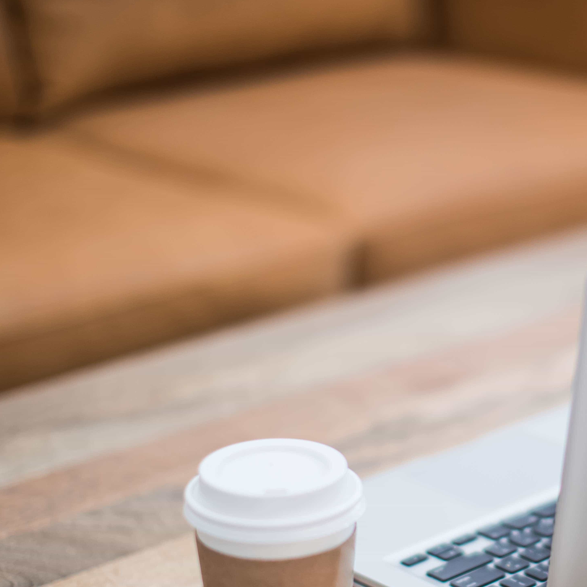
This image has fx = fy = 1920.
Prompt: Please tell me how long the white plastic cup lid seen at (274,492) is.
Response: ~3.3 inches

